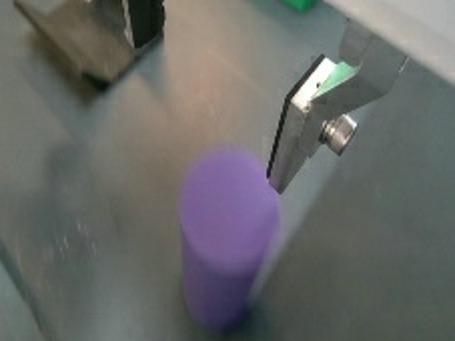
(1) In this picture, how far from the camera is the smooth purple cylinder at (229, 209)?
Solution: ~0.153 metres
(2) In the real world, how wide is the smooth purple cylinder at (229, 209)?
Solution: ~0.042 metres
